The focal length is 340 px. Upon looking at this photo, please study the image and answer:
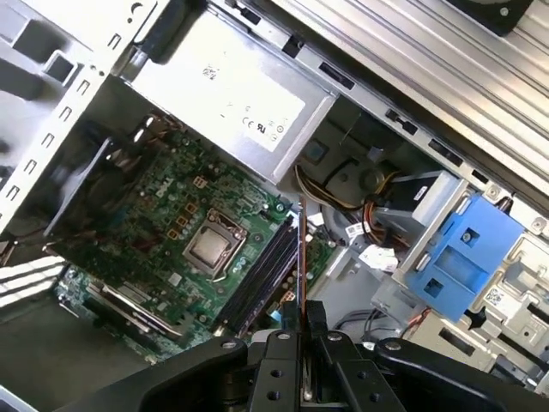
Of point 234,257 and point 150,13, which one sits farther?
point 234,257

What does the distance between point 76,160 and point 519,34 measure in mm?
477

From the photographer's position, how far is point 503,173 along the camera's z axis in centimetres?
22.8

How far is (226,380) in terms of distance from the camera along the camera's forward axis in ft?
0.337

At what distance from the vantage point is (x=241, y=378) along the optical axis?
105 mm

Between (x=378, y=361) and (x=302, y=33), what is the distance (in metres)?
0.206

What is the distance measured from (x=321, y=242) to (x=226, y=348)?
29.2 cm

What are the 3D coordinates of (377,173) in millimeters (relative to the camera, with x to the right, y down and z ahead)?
(119, -42, 397)

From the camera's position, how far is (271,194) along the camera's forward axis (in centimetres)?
39.6

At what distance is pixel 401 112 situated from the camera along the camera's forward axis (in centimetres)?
23.1

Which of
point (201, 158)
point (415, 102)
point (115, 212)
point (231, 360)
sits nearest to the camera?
point (231, 360)

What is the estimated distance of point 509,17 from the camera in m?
0.375

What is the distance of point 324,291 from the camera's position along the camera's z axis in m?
0.407

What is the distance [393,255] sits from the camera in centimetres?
27.1

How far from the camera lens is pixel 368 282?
1.333ft

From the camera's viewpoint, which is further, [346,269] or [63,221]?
[346,269]

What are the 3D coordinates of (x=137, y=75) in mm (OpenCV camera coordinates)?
(-100, -97, 244)

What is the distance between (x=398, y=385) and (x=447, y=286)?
155mm

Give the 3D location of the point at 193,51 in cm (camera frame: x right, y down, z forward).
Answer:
(-5.9, -11.4, 24.3)

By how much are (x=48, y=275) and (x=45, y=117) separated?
18.6 centimetres

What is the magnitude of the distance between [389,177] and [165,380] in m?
0.318

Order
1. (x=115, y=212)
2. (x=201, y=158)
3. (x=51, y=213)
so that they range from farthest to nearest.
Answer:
(x=201, y=158) → (x=115, y=212) → (x=51, y=213)

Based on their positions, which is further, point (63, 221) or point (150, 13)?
point (63, 221)
